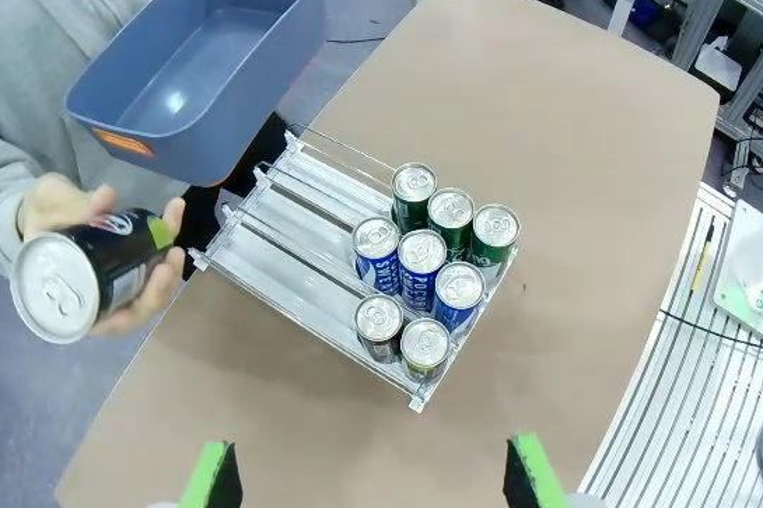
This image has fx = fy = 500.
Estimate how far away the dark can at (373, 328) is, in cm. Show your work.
Actual size: about 4.6 cm
Edges: (356, 328), (401, 328)
Size in the image = 401 - 356 = 45 px
Depth = focal length * actual size / size in the image = 500 * 4.6 / 45 = 51.1 cm
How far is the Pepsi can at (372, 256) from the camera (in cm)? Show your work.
Actual size: about 4.3 cm
Edges: (356, 257), (397, 255)
Size in the image = sqrt((397 - 356)^2 + (257 - 255)^2) = 41 px
Depth = focal length * actual size / size in the image = 500 * 4.3 / 41 = 52.4 cm
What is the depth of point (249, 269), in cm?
68.4
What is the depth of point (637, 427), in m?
0.692
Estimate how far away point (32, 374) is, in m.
1.585
